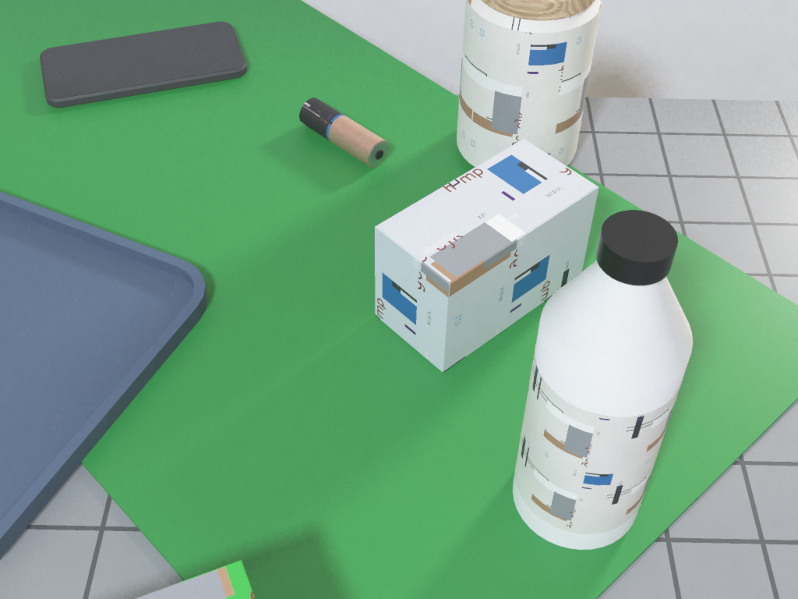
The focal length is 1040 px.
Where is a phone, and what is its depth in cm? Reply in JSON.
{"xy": [141, 64], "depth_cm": 78.8}
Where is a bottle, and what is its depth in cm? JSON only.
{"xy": [602, 388], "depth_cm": 42.7}
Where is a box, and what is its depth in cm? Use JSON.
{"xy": [481, 252], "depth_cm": 55.8}
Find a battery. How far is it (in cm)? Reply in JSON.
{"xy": [344, 132], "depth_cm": 71.7}
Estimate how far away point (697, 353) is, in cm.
60.8
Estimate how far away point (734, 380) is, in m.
0.59
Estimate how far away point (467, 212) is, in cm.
57.9
